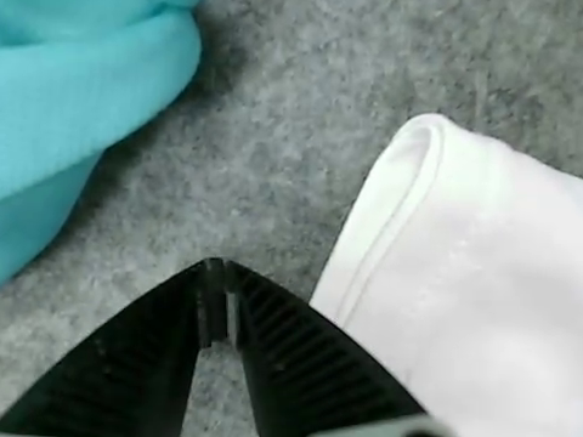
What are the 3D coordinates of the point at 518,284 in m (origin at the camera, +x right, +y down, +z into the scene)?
(0.050, 0.015, 0.130)

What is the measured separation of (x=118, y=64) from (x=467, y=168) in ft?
0.234

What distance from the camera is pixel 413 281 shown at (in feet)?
0.412

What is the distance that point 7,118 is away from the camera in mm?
79

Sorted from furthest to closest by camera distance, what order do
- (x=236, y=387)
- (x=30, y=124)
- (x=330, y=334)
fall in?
1. (x=236, y=387)
2. (x=330, y=334)
3. (x=30, y=124)

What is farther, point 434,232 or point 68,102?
point 434,232

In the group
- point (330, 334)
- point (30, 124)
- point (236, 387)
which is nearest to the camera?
point (30, 124)

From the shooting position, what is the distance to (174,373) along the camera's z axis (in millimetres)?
95

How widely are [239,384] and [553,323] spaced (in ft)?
0.239

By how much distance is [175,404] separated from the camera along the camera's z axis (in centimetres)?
9.7

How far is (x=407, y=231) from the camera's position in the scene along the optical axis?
0.119m

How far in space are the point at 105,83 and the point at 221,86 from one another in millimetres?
38

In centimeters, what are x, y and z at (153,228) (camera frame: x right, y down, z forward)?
(-3.0, 0.2, 12.0)

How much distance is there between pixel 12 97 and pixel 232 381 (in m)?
0.081

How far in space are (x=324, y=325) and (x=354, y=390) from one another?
0.016 metres

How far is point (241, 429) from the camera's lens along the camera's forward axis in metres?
0.132

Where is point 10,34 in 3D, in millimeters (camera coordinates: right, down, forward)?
(-42, -27, 78)

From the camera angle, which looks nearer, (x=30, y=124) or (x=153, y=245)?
(x=30, y=124)

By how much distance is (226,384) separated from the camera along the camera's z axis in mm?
130

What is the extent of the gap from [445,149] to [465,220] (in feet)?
0.056

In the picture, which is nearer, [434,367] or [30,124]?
[30,124]

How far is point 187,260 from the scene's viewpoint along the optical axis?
0.123m

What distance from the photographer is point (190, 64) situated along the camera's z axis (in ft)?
0.297
